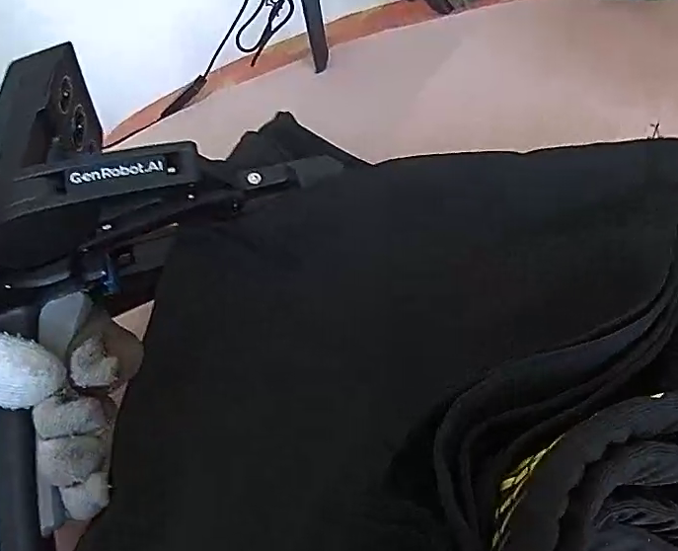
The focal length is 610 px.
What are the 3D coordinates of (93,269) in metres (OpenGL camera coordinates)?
(-0.090, 0.006, -0.211)

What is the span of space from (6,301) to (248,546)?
12.3cm

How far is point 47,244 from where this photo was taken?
0.191m

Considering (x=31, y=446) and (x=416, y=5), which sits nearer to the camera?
(x=31, y=446)

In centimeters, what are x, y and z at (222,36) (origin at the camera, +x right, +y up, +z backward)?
(-14.1, 27.0, -64.4)

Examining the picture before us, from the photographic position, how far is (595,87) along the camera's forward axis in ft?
0.930

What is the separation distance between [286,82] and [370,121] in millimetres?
159

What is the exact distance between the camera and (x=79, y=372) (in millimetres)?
200

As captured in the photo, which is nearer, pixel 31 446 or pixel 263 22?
pixel 31 446

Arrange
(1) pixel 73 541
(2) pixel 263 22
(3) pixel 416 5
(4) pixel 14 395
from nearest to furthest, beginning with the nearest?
1. (4) pixel 14 395
2. (1) pixel 73 541
3. (3) pixel 416 5
4. (2) pixel 263 22

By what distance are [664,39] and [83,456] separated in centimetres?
34.0

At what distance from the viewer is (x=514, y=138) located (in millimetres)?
282

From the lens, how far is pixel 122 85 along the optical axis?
73.4 centimetres

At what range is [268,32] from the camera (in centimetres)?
60.4

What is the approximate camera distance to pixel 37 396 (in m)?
0.188

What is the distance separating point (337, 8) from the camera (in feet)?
1.896

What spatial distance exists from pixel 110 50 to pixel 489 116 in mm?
574

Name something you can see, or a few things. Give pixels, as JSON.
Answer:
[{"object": "black pants", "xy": [409, 357]}]
